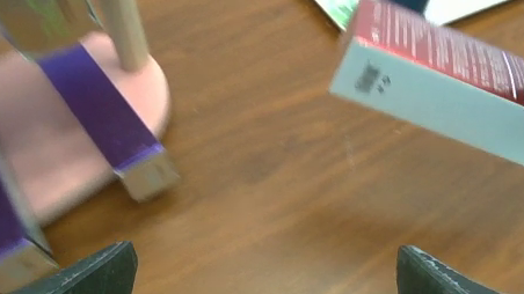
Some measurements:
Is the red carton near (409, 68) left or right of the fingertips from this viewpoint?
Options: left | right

right

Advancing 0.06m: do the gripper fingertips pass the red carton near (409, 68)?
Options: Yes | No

No

